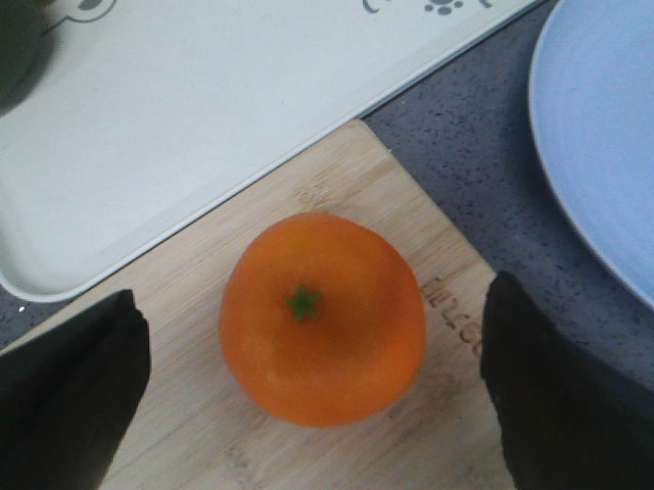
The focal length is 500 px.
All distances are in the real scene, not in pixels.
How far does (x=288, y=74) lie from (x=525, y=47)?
13.3cm

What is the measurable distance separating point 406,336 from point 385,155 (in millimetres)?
103

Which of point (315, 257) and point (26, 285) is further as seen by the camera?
point (26, 285)

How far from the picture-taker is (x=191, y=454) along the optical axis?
0.20 meters

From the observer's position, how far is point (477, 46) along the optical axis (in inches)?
11.08

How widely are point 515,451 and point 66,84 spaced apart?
30.3cm

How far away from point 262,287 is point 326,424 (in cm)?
5.0

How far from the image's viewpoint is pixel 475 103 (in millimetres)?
269

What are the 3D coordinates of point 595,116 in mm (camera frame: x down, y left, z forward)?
(-52, -133, 251)

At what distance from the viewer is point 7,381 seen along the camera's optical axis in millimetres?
66

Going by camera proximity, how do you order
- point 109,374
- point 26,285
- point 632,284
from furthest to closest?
point 26,285
point 632,284
point 109,374

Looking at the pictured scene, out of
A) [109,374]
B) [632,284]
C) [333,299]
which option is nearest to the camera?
[109,374]

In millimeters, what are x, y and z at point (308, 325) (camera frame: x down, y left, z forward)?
(33, 6, 163)

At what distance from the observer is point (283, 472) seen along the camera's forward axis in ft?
0.66

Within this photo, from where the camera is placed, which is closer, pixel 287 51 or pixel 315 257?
pixel 315 257

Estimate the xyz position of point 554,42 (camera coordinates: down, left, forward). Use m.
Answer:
(-0.090, -0.113, 0.251)

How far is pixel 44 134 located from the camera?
28.4 cm

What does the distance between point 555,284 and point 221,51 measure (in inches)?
8.65

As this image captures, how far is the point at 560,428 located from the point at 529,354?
0.042ft

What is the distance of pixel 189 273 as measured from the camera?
23.2cm

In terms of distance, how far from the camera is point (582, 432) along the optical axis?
0.240ft

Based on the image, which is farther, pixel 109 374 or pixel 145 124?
pixel 145 124

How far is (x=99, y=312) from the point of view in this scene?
0.286 ft
